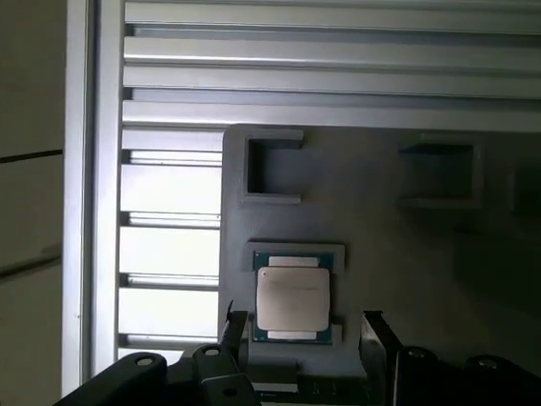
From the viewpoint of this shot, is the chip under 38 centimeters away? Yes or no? yes
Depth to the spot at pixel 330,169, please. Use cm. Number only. 23.0
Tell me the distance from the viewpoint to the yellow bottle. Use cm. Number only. no yellow bottle in this image
